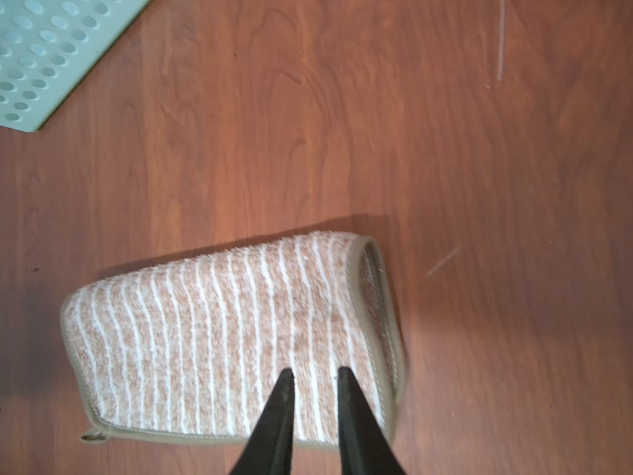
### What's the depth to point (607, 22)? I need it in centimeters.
13.6 centimeters.

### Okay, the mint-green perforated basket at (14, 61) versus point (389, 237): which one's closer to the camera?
Point (389, 237).

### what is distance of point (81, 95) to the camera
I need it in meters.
0.269 meters.

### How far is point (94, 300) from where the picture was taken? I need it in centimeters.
21.4 centimeters.

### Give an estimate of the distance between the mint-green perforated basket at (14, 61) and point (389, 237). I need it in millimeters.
320 millimeters.

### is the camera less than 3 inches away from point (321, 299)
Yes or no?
No.

